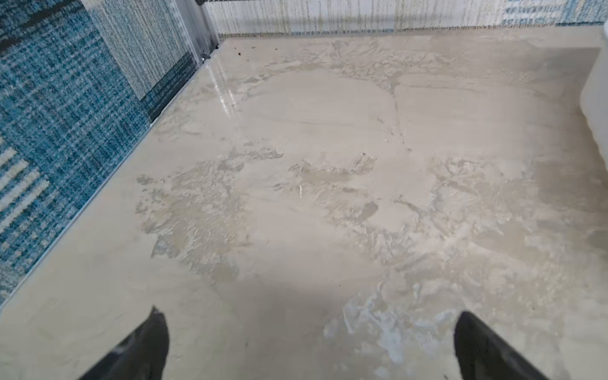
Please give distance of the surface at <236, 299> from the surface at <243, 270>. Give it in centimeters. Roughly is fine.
2 cm
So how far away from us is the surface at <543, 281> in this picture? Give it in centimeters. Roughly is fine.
17 cm
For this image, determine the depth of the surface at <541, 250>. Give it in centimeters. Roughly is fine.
18 cm
